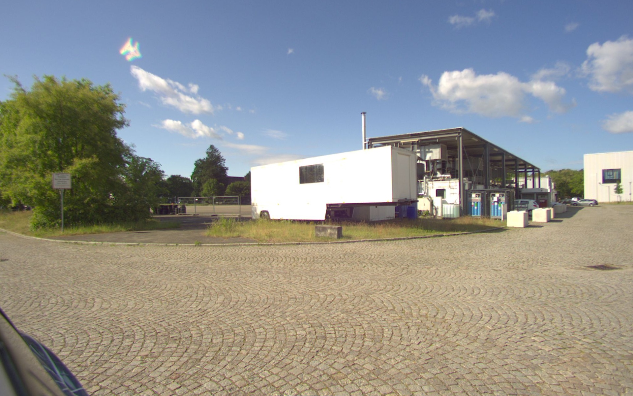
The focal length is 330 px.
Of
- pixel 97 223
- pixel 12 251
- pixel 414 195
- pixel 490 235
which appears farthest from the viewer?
pixel 97 223

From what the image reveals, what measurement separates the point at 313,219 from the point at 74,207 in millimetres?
12615

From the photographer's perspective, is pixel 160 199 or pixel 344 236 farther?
pixel 160 199

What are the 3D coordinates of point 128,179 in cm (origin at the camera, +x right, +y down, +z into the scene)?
(-1157, -107, 2072)

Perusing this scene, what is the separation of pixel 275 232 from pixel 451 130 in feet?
58.9

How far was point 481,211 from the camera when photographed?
2491cm

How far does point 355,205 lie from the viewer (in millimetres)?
16407

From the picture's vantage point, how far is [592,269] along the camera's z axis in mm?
7952

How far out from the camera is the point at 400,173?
49.3 feet

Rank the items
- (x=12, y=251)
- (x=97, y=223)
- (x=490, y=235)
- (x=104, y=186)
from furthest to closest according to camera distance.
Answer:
1. (x=104, y=186)
2. (x=97, y=223)
3. (x=490, y=235)
4. (x=12, y=251)

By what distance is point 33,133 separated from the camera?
17.8 m

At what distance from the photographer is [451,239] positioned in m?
13.0

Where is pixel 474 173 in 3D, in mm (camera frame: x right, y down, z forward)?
(20304, -2860, 41091)

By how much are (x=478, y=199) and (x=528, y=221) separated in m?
6.25

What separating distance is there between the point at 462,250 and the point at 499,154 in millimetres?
32296

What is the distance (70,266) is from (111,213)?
12.1 m

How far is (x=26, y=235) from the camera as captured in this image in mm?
16173

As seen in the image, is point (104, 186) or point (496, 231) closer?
point (496, 231)

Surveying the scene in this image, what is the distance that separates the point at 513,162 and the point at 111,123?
51.9 m

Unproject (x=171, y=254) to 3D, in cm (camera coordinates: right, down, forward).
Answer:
(-435, 175, 1025)

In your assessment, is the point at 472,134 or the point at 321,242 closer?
the point at 321,242

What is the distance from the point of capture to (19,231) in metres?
17.9

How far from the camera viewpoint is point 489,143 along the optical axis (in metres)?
31.1
